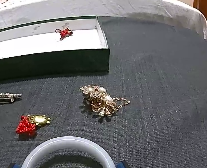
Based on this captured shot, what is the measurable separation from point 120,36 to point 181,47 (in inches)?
5.57

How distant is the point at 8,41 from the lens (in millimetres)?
388

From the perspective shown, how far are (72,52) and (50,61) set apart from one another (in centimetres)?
3.2

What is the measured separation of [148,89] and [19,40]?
0.328 metres

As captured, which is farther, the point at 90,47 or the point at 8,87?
the point at 90,47

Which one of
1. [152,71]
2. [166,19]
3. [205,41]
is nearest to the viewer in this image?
[152,71]

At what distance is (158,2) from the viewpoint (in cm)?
56.5

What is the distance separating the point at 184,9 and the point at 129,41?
0.394 m

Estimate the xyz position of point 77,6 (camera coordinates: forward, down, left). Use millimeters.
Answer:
(574, -281, 80)

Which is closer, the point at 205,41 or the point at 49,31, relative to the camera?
the point at 49,31

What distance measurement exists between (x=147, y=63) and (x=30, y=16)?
0.508 metres

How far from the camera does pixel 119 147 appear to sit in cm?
14.4

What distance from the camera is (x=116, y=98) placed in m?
0.199

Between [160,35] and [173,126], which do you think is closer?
[173,126]

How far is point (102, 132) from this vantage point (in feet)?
0.516

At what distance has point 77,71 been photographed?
24.2 centimetres

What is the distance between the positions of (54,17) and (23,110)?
1.633 feet

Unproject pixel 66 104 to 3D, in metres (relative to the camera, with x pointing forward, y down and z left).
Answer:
(0.188, 0.023, 0.041)

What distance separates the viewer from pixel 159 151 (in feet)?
0.461

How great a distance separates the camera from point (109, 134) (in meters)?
0.155

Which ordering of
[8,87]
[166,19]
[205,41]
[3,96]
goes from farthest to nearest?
[166,19] → [205,41] → [8,87] → [3,96]

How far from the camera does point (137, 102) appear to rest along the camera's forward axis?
194mm

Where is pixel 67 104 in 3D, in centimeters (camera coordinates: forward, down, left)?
(18.9, 2.3, 4.1)
